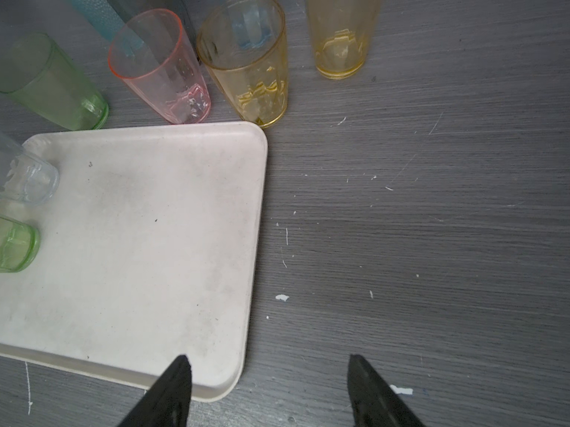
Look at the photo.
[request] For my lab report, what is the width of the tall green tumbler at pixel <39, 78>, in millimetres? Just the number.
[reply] 73
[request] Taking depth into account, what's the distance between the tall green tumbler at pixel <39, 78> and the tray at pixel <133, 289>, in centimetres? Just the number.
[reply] 24.2
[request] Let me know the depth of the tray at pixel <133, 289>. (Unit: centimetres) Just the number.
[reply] 27.6
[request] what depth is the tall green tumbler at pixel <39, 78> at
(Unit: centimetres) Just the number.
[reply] 27.5
